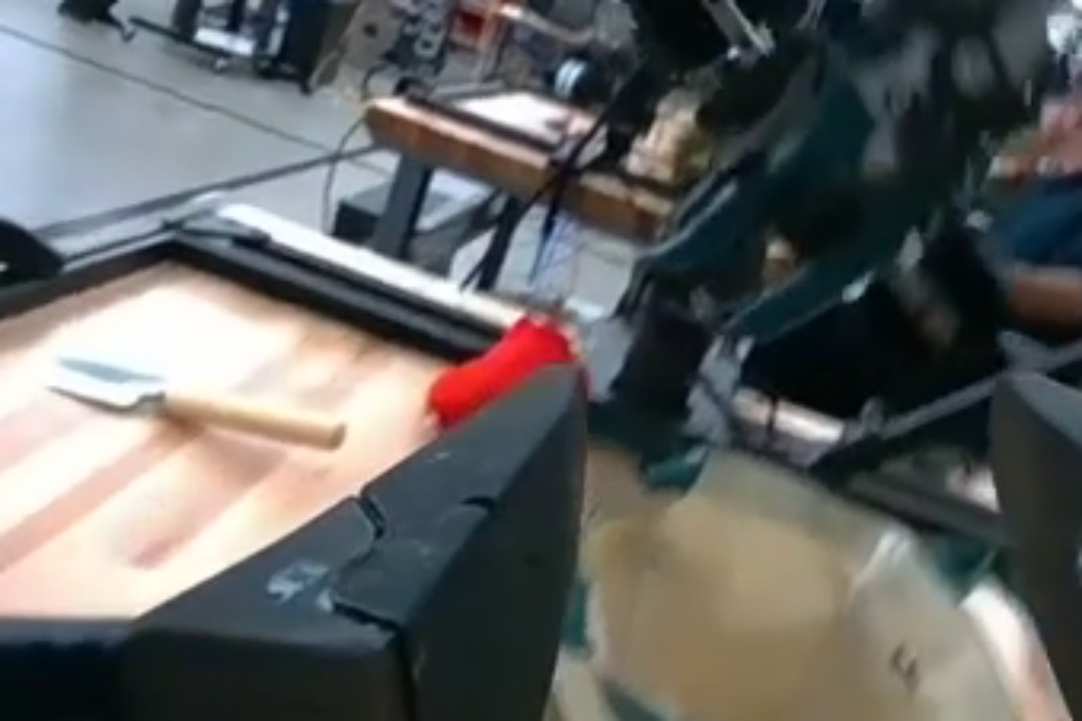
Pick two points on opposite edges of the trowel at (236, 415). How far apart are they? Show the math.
Real size ≈ 16.0 cm
Edges: (56, 373), (342, 440)
Size in pixels = sqrt((342 - 56)^2 + (440 - 373)^2) = 294 px
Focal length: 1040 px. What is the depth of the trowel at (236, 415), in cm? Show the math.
Distance from the camera = focal length * real size / size in pixels = 1040 * 16.0 / 294 = 56.6 cm
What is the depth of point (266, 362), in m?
0.657
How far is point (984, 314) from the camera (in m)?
0.422
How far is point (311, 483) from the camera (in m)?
0.540
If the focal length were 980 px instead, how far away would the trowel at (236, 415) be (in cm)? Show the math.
Distance from the camera = focal length * real size / size in pixels = 980 * 16.0 / 294 = 53.3 cm
